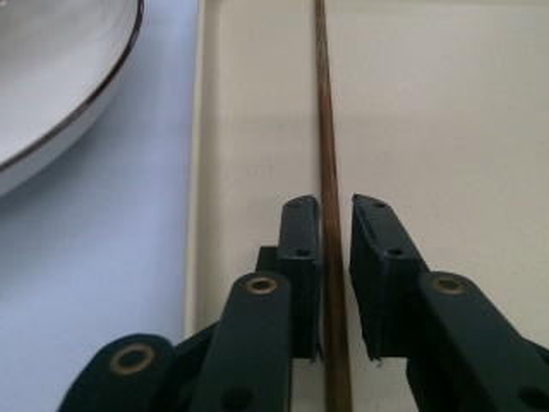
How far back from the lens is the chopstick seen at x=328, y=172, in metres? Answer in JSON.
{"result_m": 0.13}
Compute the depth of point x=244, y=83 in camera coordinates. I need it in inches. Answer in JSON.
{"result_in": 6}
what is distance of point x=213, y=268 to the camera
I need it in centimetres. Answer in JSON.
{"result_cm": 11}
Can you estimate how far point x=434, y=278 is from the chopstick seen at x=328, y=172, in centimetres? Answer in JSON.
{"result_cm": 7}
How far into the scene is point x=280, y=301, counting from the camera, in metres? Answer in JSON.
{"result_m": 0.06}
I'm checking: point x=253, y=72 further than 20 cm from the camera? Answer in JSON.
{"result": false}
